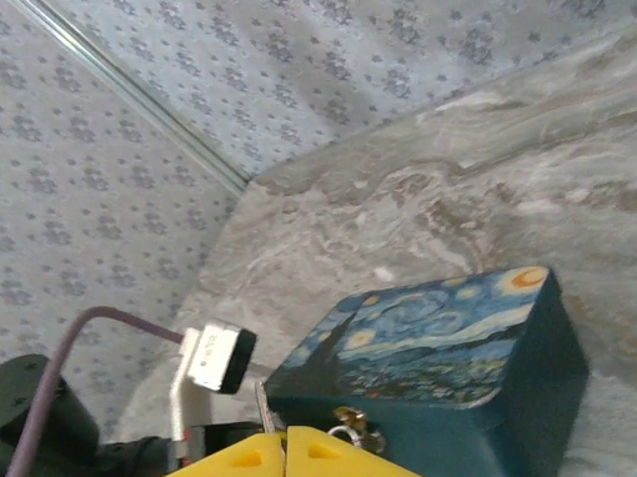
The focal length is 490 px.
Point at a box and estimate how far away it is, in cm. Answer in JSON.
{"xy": [464, 367], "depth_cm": 24.3}
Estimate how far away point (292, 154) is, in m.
0.89
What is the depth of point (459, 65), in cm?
59.2
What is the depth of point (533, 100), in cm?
49.2
